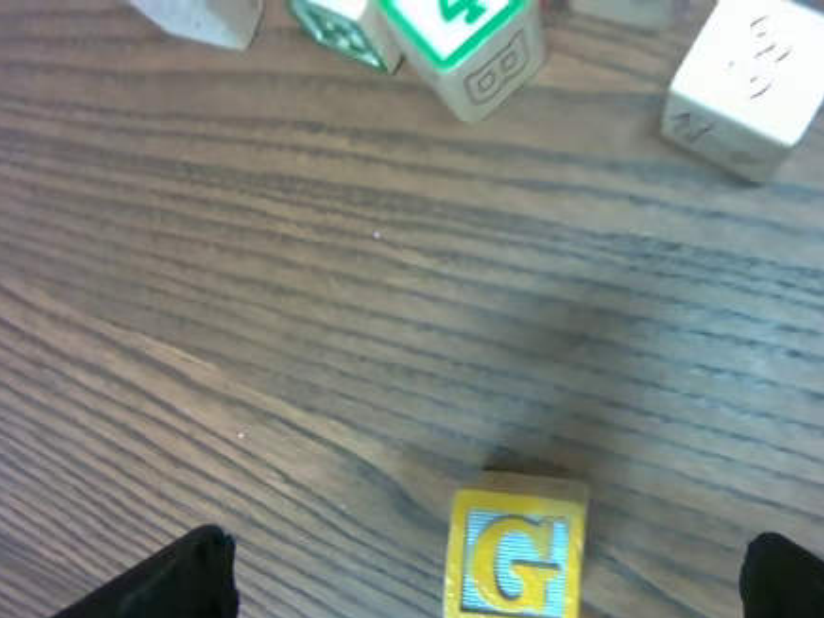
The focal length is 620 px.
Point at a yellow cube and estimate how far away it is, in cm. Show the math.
Position in the image: (515, 554)
Edges: (449, 549), (581, 560)
Size in pixels = sqrt((581 - 449)**2 + (560 - 549)**2) = 132 px
Physical size ~ 2.9 cm
Depth = focal length * physical size / size in pixels = 620 * 2.9 / 132 = 13.6 cm
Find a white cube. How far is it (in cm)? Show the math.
Position in the image: (770, 50)
Edges: (695, 45), (814, 113)
Size in pixels = sqrt((814 - 695)**2 + (113 - 45)**2) = 137 px
Physical size ~ 3.0 cm
Depth = focal length * physical size / size in pixels = 620 * 3.0 / 137 = 13.6 cm
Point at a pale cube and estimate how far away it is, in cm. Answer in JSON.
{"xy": [360, 40], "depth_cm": 16.6}
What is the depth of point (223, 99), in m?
0.190
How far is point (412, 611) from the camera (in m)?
0.167
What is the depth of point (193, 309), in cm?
18.5
